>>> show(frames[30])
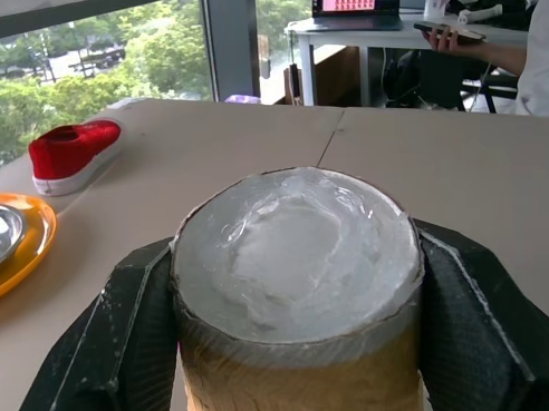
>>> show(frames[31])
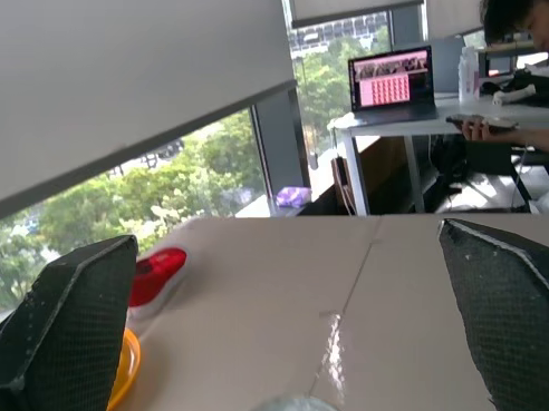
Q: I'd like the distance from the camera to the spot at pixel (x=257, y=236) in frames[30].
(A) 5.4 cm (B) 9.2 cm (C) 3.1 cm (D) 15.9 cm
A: (B) 9.2 cm
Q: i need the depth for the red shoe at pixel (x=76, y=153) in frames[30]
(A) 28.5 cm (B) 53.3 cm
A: (B) 53.3 cm
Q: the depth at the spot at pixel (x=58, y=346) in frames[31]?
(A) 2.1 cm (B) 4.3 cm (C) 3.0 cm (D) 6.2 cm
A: (D) 6.2 cm
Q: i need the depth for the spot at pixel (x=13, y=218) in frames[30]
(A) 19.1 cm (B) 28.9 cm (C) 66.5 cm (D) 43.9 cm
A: (D) 43.9 cm
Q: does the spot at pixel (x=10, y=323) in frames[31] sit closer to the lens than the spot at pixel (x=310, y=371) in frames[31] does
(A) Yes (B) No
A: (A) Yes
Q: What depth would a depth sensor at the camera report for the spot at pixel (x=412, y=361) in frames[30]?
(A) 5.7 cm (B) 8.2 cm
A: (B) 8.2 cm
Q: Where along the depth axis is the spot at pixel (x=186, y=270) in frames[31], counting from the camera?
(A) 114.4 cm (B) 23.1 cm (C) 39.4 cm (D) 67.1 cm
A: (D) 67.1 cm
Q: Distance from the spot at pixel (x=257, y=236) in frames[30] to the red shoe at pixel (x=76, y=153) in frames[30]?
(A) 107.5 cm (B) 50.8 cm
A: (B) 50.8 cm
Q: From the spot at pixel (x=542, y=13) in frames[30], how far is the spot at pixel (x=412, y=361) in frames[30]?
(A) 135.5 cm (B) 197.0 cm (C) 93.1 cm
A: (A) 135.5 cm
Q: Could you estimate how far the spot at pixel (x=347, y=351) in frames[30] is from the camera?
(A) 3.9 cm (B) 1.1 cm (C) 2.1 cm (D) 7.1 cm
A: (D) 7.1 cm
